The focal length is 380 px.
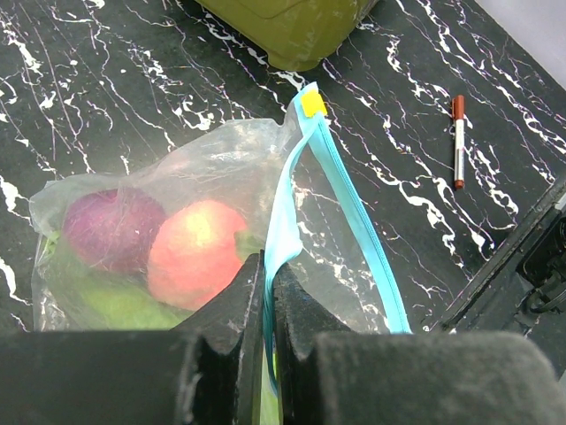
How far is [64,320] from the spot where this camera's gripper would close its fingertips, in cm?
23.6

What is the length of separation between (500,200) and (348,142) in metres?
0.212

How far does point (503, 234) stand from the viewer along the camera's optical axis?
0.467 m

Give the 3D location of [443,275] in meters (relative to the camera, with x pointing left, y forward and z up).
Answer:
(-0.175, 0.420, -0.069)

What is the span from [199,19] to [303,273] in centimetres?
32.5

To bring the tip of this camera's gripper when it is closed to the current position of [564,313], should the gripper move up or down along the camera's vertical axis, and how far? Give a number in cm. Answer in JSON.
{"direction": "down", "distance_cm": 9.8}

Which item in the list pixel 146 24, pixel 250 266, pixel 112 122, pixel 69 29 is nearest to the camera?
pixel 250 266

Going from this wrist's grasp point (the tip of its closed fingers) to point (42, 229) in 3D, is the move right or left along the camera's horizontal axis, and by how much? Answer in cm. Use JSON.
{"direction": "left", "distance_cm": 19.9}

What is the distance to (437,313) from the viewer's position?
15.77 inches

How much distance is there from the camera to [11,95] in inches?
14.04

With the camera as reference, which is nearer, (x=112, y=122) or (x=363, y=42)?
(x=112, y=122)

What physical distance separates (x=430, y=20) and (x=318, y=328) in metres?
0.629

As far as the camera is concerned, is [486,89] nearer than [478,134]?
No

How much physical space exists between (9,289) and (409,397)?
35.6 centimetres

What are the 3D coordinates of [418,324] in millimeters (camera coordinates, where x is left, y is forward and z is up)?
(-138, 390, -114)

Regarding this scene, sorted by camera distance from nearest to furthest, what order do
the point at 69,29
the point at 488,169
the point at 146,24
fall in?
the point at 69,29 → the point at 146,24 → the point at 488,169

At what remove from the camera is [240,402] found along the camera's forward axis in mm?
56

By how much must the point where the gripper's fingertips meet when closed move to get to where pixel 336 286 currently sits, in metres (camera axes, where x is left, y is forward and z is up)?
(-0.059, 0.232, -0.053)

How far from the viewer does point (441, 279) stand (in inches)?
16.46

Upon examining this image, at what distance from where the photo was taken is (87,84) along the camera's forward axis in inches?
15.11

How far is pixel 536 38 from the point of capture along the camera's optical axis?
620 mm

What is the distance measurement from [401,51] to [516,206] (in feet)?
0.845

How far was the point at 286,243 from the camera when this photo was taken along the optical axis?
0.428 feet

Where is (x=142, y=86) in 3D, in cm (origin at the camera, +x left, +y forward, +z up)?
(14.8, 40.1, 13.3)

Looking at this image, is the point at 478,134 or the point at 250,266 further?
the point at 478,134

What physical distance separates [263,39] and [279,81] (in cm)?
5.1

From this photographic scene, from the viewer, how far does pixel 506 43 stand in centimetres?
61.5
